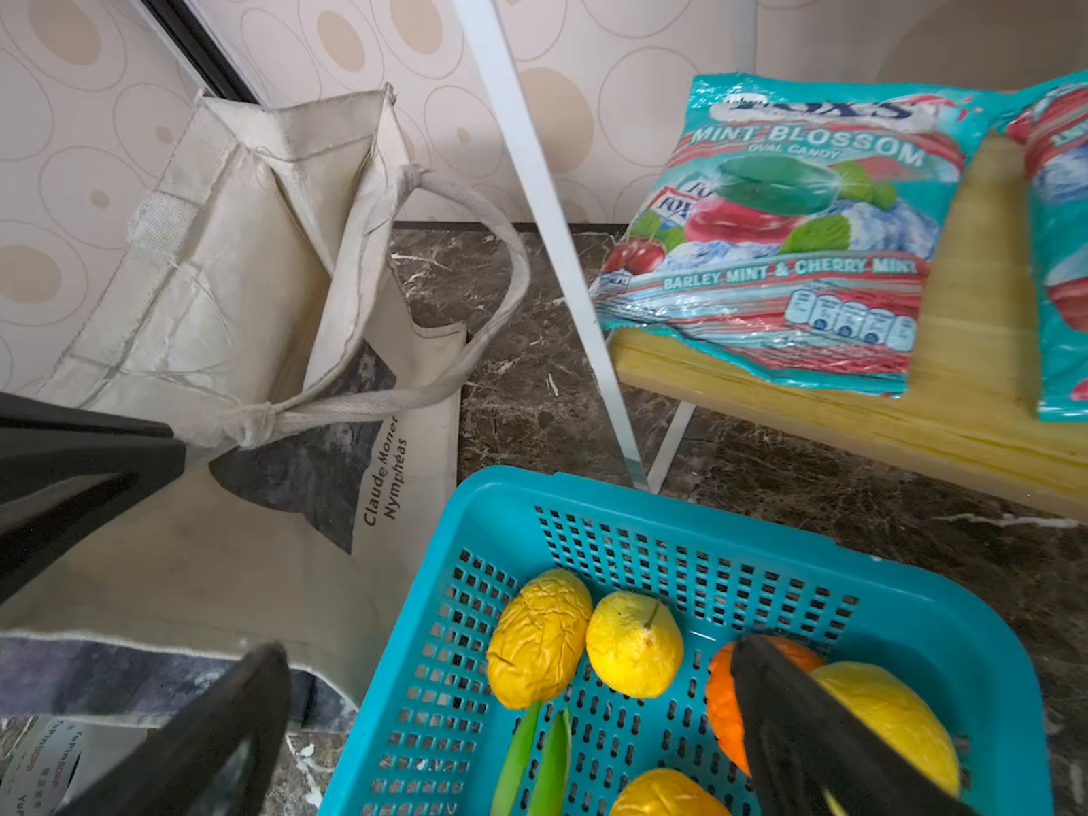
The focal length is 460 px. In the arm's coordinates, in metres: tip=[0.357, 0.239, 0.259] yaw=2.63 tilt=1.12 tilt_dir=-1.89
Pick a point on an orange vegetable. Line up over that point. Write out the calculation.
Orange vegetable: at (723, 701)
Spot straight below the gripper: (647, 719)
Error right in the image ~ 0.045 m
Error up in the image ~ 0.005 m
Image right, in the arm's axes = (cos(yaw), sin(yaw)) = (cos(2.63), sin(2.63)) = (-0.872, 0.490)
Image up, in the arm's axes = (-sin(yaw), cos(yaw)) = (-0.490, -0.872)
Move = error right * image right + error up * image up = 0.045 * (-0.872, 0.490) + 0.005 * (-0.490, -0.872) = (-0.042, 0.018) m
Target = tip + move = (0.357, 0.239) + (-0.042, 0.018) = (0.315, 0.257) m
Distance to move = sqrt((-0.042)**2 + 0.018**2) = 0.046 m
Lined up to begin with (within 0.02 m)? 0.046 >= 0.02, so no
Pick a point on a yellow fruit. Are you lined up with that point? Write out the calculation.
Yellow fruit: at (536, 644)
Spot straight below the gripper: (647, 719)
Error right in the image ~ -0.053 m
Error up in the image ~ 0.035 m
Image right, in the arm's axes = (cos(yaw), sin(yaw)) = (cos(2.63), sin(2.63)) = (-0.872, 0.490)
Image up, in the arm's axes = (-sin(yaw), cos(yaw)) = (-0.490, -0.872)
Move = error right * image right + error up * image up = -0.053 * (-0.872, 0.490) + 0.035 * (-0.490, -0.872) = (0.029, -0.056) m
Target = tip + move = (0.357, 0.239) + (0.029, -0.056) = (0.386, 0.183) m
Distance to move = sqrt(0.029**2 + (-0.056)**2) = 0.063 m
Lined up (within 0.02 m)? 0.063 >= 0.02, so no
